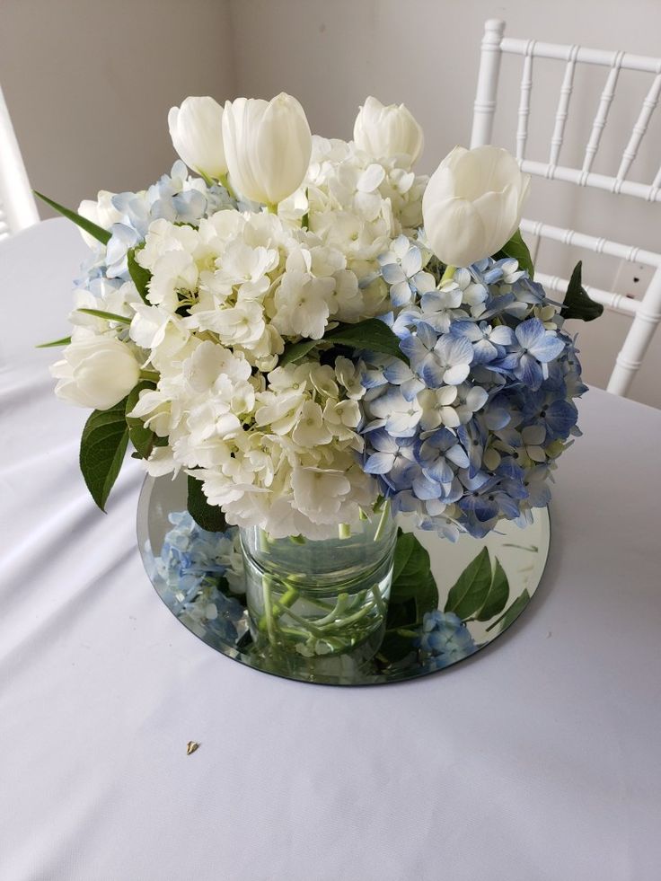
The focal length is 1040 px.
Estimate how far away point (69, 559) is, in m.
0.973
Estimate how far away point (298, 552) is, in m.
0.857
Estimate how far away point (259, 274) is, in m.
0.650
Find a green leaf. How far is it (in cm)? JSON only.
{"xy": [351, 339], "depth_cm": 66.7}
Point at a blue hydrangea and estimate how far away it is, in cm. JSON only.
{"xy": [469, 395], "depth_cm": 65.1}
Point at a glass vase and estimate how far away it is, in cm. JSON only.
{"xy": [321, 588], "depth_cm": 88.8}
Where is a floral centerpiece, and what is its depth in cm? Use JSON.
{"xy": [322, 337], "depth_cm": 67.5}
